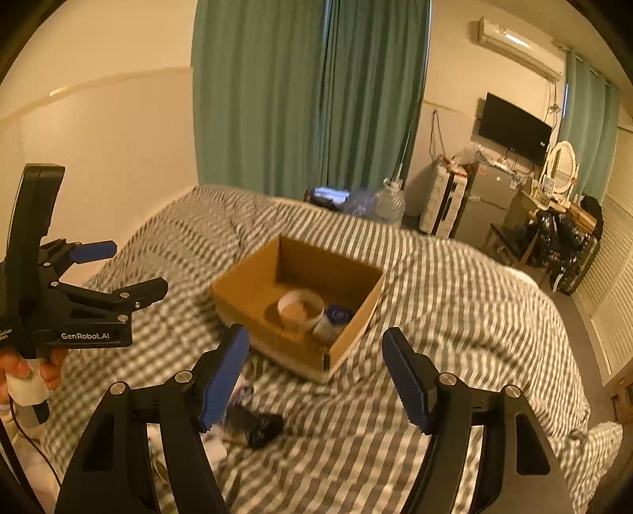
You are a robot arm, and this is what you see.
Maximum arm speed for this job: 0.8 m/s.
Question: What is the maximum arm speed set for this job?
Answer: The maximum arm speed is 0.8 m/s.

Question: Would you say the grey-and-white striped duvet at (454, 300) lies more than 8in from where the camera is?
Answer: Yes

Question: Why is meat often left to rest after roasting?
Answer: Resting lets the juices settle back through the meat, so less runs out when it is carved.

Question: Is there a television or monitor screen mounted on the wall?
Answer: Yes, a dark one.

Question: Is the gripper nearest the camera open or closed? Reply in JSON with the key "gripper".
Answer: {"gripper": "open"}

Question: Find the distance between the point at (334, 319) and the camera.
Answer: 16.9in

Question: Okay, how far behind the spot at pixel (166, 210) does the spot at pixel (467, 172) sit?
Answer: 40.8in

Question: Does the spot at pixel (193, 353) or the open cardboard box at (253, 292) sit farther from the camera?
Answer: The open cardboard box at (253, 292)

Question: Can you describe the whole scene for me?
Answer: This is a bedroom seen from a gripper's camera, with black fingers that have blue pads in the foreground. A bed with a checked cover fills the middle, and a brown box holding a roll of tape and a few other things sits on it. Behind it are green curtains, a suitcase, a dark screen, an air conditioner and a vanity mirror.

